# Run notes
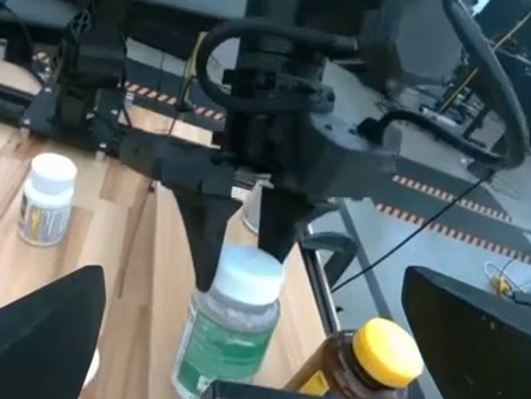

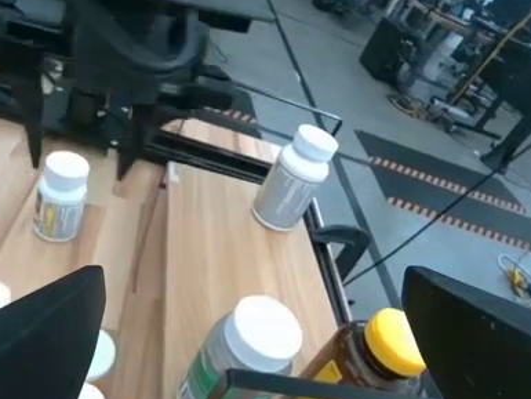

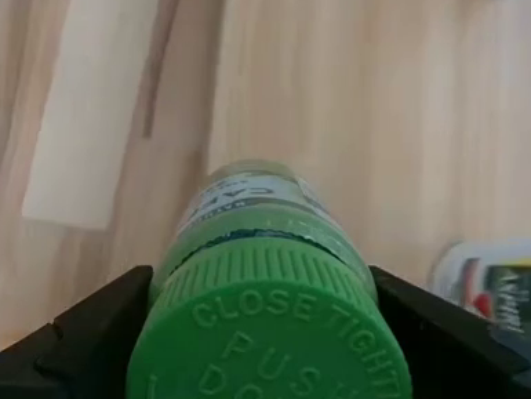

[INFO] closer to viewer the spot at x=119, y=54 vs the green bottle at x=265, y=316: the green bottle at x=265, y=316
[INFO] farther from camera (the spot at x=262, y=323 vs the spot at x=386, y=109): the spot at x=386, y=109
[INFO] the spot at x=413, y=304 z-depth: 0.09 meters
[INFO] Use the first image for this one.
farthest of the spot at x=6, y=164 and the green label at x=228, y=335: the spot at x=6, y=164
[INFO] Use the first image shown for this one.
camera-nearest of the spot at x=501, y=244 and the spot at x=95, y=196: the spot at x=95, y=196
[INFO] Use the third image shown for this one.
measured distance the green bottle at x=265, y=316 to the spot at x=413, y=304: 0.04 meters
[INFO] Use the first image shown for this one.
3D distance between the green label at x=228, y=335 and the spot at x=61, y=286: 0.22 meters
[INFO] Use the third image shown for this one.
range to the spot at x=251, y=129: 0.20 meters
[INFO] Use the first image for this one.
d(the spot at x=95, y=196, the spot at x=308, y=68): 0.39 meters
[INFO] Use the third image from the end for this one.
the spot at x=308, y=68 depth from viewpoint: 0.28 meters
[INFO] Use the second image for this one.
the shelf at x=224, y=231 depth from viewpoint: 0.55 meters
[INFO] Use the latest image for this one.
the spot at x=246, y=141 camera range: 0.20 meters
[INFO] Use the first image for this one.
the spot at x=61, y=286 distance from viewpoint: 0.09 meters
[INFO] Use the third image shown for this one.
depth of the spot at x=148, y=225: 0.22 meters
